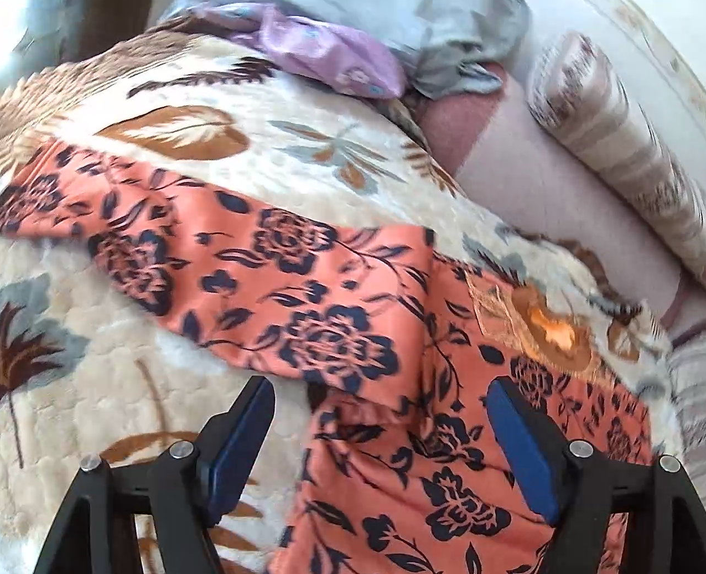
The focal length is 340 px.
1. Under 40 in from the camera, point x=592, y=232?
yes
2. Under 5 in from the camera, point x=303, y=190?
no
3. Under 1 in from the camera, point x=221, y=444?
no
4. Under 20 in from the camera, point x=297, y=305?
yes
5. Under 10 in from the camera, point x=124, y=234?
yes
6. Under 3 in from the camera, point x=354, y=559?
no
